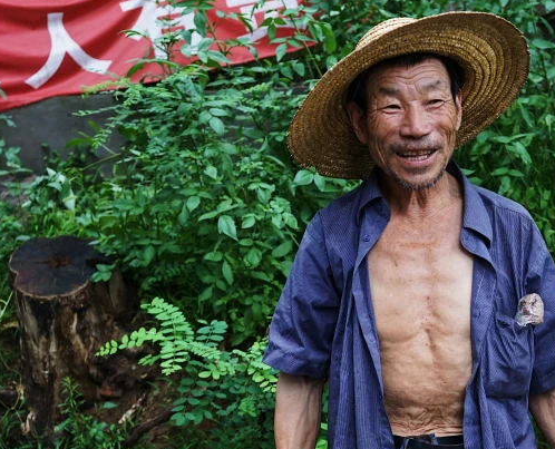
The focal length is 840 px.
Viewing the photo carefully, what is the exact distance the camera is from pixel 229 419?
3.62m

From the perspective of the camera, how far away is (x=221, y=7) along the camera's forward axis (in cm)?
620

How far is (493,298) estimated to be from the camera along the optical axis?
2.05 meters

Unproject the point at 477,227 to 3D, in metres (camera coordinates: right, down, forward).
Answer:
(0.50, 0.01, 2.08)

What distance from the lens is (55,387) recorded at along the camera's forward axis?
13.9 ft

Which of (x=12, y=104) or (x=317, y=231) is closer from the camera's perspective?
(x=317, y=231)

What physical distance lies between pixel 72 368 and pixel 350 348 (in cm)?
253

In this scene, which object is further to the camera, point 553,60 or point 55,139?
point 55,139

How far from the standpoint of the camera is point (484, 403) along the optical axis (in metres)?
1.98

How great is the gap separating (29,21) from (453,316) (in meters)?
4.94

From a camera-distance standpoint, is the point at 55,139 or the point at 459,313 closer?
the point at 459,313

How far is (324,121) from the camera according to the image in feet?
7.68

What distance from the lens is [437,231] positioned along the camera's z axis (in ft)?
7.08

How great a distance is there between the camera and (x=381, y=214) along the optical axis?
218 cm

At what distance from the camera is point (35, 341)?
425cm

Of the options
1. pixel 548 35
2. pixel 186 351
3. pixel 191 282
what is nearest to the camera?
pixel 186 351

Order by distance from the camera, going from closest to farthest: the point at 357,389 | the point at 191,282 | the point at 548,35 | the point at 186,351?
the point at 357,389, the point at 186,351, the point at 191,282, the point at 548,35

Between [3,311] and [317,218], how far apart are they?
3083 mm

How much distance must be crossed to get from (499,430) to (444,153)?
68 cm

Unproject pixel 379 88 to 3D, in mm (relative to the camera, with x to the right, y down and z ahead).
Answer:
(260, -346, 2124)

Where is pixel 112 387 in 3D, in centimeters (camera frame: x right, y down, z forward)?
(-85, 83, 431)

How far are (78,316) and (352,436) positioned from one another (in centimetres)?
250

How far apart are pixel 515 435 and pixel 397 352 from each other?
1.12ft
